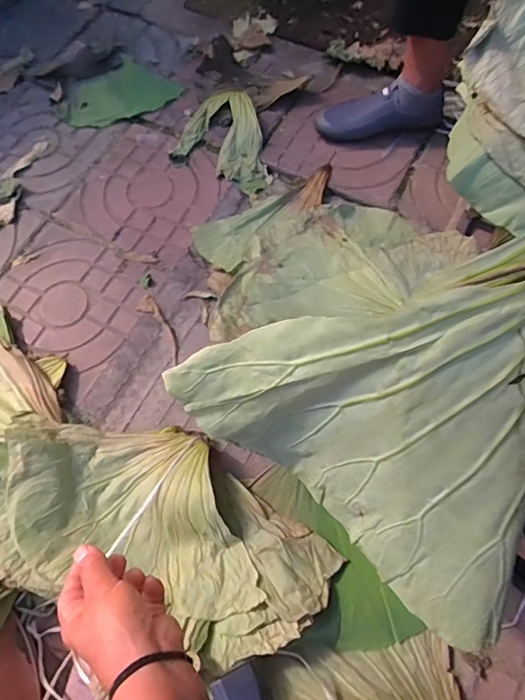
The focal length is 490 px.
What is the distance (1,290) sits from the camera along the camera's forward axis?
92.2 cm

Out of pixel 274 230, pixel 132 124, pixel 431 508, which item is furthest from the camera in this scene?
pixel 132 124

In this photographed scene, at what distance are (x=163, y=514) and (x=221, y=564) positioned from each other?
109 mm

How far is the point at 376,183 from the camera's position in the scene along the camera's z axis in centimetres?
97.1

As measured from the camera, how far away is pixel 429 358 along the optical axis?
12.55 inches

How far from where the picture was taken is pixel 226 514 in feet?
2.445

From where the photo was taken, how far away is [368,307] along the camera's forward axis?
2.797ft

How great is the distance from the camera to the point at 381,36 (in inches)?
45.13

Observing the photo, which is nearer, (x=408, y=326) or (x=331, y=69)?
(x=408, y=326)

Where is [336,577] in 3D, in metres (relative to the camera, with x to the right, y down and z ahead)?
(0.104, 0.319, 0.686)

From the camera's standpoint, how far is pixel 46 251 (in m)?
0.964

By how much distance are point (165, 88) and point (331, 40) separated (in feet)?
1.326

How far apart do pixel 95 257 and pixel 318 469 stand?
27.41 inches

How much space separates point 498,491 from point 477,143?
0.485m

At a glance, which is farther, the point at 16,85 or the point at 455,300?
the point at 16,85

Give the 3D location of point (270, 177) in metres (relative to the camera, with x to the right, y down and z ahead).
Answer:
(0.016, -0.362, 1.018)

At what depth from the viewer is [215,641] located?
0.638 metres

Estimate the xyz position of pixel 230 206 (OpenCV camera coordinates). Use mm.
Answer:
(-65, -293, 993)

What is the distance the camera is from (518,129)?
1.971 ft

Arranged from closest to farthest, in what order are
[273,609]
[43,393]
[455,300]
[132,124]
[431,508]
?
1. [455,300]
2. [431,508]
3. [273,609]
4. [43,393]
5. [132,124]

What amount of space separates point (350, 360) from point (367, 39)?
1140 millimetres

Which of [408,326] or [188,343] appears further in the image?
[188,343]

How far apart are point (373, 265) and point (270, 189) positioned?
0.285m
